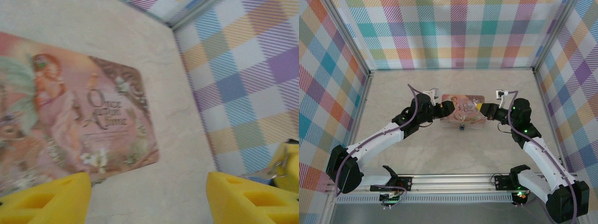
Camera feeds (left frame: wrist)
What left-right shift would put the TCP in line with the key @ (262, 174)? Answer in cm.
Right 12 cm.

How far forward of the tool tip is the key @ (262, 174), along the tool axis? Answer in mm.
70 mm.

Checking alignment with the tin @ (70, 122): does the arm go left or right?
Left.

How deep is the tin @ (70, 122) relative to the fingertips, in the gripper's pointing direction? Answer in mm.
128 mm.

